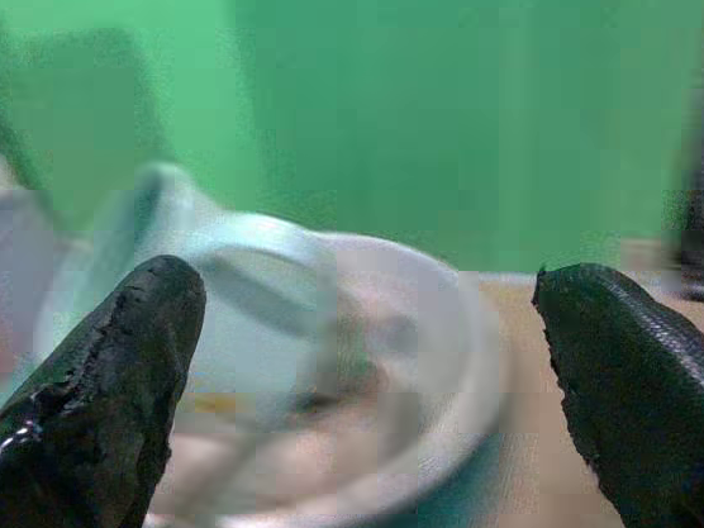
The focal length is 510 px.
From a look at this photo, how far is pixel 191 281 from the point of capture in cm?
9.4

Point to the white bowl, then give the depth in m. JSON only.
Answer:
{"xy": [413, 377], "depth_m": 0.207}

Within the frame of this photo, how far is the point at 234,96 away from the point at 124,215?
0.523 feet

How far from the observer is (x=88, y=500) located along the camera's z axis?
63 mm

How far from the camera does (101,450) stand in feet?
0.21

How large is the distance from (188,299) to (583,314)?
6.7cm

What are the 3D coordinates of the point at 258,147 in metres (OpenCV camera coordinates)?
(-0.063, -0.079, 0.344)

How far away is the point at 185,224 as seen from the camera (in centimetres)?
16.2

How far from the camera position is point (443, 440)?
15.4 centimetres

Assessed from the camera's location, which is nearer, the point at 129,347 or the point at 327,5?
the point at 129,347

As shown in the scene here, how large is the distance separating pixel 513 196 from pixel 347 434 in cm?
16.9

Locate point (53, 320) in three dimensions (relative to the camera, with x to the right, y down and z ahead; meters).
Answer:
(-0.113, 0.022, 0.190)

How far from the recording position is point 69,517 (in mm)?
61

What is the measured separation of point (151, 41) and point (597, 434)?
353 millimetres

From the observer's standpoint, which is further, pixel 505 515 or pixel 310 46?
pixel 310 46

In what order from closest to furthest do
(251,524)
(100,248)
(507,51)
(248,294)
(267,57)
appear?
(251,524) < (248,294) < (100,248) < (507,51) < (267,57)

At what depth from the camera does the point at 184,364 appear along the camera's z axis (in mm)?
90

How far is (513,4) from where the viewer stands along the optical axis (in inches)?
9.53
